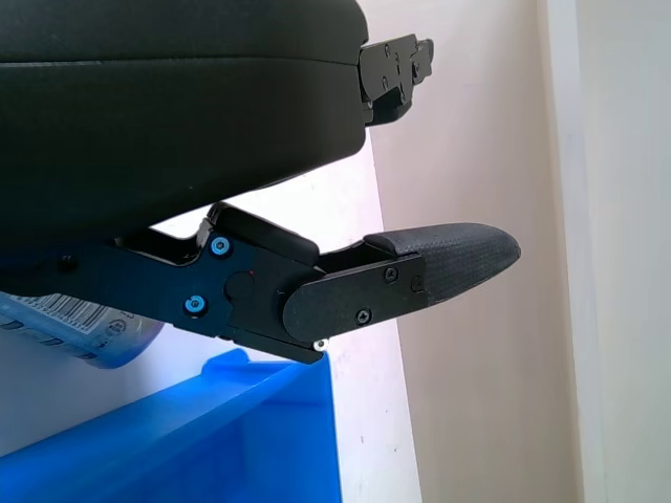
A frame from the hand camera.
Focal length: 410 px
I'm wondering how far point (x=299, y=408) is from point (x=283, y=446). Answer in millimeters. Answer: 31 mm
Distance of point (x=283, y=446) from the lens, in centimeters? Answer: 28.1 cm
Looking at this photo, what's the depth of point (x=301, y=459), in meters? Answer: 0.276 m
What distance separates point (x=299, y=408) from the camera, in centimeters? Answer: 27.8 cm
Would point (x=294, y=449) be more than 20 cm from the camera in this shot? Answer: yes
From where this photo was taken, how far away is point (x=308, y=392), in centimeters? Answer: 27.5 cm
